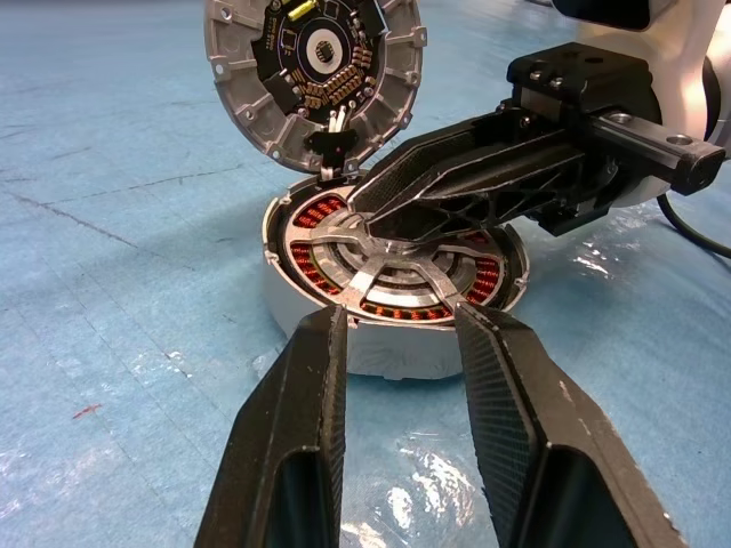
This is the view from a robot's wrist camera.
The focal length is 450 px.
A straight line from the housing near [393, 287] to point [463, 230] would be 0.030m long.
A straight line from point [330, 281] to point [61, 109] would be 0.231m long.
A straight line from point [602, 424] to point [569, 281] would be 0.159m long.
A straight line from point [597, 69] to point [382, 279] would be 0.098m long.
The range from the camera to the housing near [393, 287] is 0.146m.
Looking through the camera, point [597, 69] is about 0.143m away.
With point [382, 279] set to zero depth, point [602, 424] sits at -0.085m.
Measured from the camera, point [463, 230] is 0.149m away.
